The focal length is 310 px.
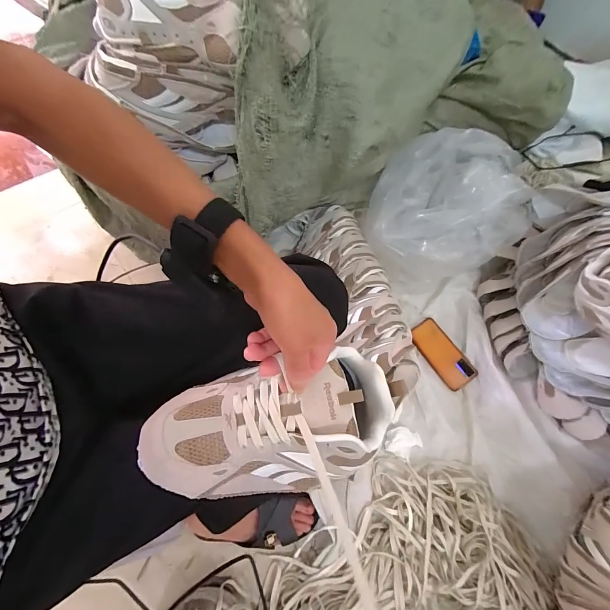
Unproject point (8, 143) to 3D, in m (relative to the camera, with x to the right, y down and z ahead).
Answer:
(-0.839, -0.456, 0.871)

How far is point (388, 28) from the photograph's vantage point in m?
0.452

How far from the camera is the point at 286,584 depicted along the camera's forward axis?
54.9cm

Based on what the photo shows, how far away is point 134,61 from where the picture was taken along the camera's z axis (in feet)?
1.359

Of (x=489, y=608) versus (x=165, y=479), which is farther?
(x=489, y=608)

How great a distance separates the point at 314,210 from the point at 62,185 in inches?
26.51

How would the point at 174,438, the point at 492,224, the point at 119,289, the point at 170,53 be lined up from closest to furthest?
the point at 174,438 → the point at 119,289 → the point at 170,53 → the point at 492,224

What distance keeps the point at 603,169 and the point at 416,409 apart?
0.896 metres

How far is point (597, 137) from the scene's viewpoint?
956 millimetres

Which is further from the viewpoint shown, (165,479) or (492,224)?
(492,224)

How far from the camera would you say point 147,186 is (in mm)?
213

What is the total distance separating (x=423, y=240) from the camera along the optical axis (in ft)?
2.007

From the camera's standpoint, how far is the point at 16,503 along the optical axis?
0.848 ft

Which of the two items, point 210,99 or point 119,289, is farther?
point 210,99

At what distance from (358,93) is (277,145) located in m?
0.158

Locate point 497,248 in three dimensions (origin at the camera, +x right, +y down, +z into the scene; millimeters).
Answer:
(420, -124, 670)

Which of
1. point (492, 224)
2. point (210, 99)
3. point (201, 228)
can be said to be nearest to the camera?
point (201, 228)

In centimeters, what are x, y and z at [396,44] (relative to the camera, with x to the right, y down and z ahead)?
(13.8, -39.2, 46.3)

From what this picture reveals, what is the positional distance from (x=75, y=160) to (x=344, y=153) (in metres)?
0.394

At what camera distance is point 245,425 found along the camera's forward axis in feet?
0.942

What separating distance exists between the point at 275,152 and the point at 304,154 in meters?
0.083

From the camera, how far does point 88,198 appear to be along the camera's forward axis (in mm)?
559

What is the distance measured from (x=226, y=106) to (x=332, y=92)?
0.166m
